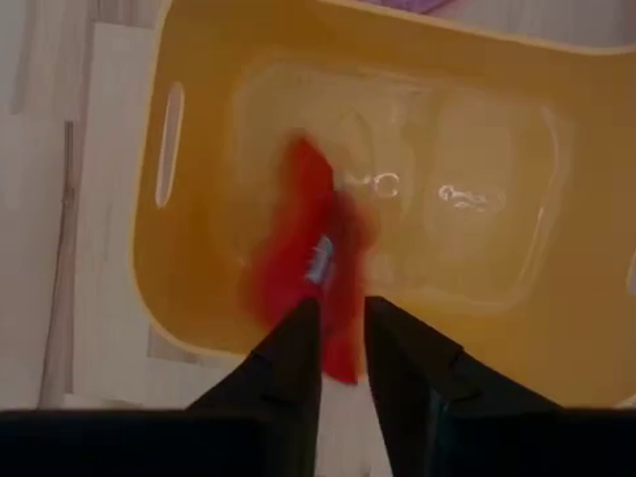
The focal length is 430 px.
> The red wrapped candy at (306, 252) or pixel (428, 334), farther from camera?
the red wrapped candy at (306, 252)
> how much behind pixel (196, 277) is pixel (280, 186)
3.0 centimeters
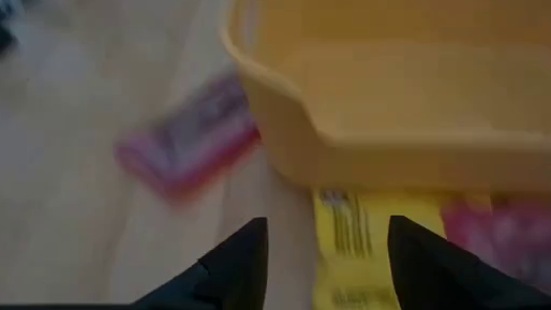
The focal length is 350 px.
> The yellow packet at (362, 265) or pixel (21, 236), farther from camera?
pixel (21, 236)
